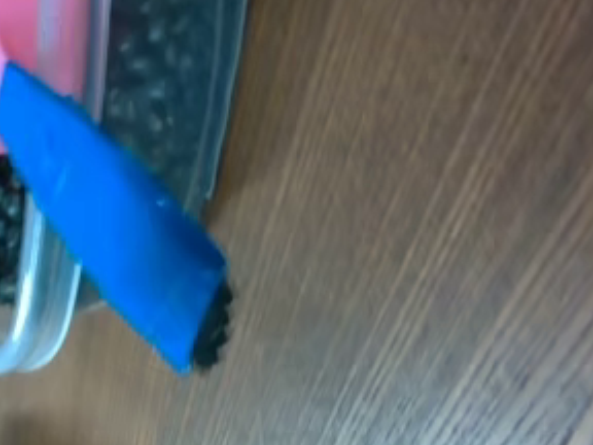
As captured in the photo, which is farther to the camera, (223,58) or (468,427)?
(223,58)

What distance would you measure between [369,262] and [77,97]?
0.087 meters

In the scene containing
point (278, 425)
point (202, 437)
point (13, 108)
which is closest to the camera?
point (13, 108)

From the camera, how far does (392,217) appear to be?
177mm

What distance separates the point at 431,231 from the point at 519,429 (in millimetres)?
50

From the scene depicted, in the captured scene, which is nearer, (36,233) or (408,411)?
(36,233)

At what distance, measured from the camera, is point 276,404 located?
0.210 m

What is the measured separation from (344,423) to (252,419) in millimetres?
37

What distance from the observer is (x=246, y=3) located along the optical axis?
197mm

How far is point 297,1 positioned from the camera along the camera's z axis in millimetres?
187

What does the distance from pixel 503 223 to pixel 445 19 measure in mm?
47

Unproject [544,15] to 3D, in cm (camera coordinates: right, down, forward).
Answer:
(4.8, -4.1, 15.0)

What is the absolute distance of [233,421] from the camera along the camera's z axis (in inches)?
8.82

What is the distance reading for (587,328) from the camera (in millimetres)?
152

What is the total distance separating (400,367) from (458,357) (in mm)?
17

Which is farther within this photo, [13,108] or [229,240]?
[229,240]

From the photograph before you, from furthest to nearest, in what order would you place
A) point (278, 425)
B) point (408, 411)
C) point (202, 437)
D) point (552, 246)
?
point (202, 437)
point (278, 425)
point (408, 411)
point (552, 246)

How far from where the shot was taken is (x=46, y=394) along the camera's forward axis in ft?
1.004

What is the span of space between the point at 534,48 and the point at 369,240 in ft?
0.190

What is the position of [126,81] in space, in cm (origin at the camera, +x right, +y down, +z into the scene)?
(-4.4, -3.6, 16.9)

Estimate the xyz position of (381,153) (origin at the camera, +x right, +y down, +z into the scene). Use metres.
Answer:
(0.020, -0.017, 0.177)

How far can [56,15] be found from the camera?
131mm

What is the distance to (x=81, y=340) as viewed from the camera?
0.914 ft
